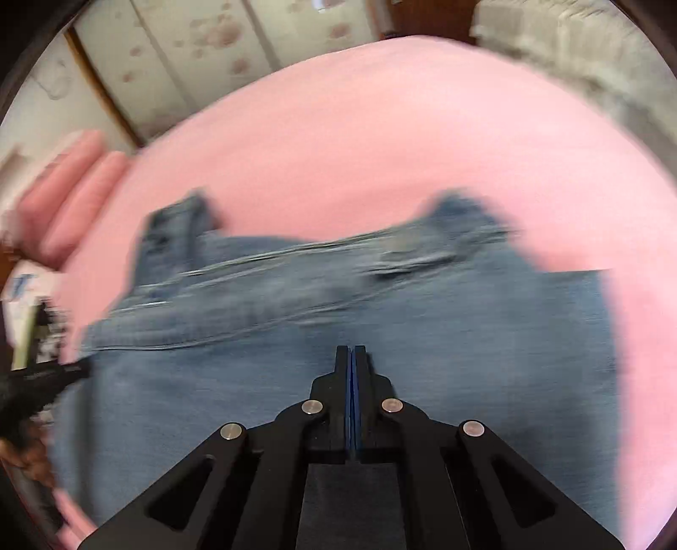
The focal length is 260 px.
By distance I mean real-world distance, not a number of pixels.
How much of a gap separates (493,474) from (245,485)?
0.242 ft

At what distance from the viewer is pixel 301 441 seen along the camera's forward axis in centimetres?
7.1

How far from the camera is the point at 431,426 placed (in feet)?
0.244

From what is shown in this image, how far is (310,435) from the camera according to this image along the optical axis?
7.8 centimetres

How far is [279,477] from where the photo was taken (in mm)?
55

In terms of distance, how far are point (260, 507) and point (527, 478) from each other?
70mm

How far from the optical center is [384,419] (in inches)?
3.26

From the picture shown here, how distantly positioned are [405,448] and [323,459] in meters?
0.028

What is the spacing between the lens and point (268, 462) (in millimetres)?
61

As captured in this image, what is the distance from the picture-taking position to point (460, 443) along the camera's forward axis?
0.221ft

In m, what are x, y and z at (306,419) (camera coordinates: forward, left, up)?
(0.080, 0.013, -0.043)

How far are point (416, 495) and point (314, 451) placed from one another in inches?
1.47

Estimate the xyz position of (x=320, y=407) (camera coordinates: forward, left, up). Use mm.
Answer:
(86, 9, -41)

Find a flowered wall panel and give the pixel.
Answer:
[191, 55]

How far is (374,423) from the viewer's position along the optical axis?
83 mm
